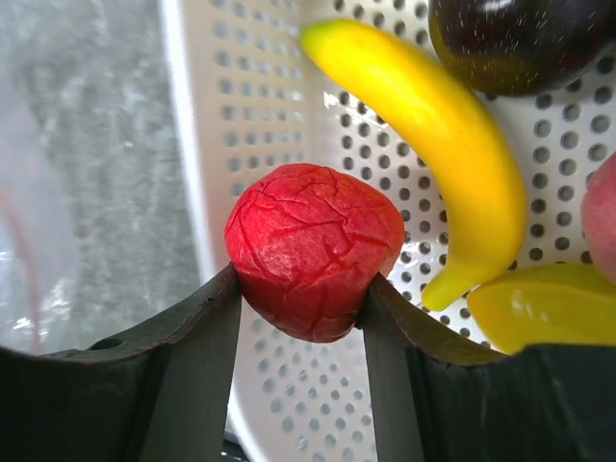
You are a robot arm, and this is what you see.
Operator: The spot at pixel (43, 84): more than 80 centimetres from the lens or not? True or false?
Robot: False
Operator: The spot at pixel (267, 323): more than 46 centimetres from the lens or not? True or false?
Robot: False
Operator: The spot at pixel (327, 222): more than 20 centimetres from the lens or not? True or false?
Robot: False
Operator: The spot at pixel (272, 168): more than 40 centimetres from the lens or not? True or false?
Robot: False
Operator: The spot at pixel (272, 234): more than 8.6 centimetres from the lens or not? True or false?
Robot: True
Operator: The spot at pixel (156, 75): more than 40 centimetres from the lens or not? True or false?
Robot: False
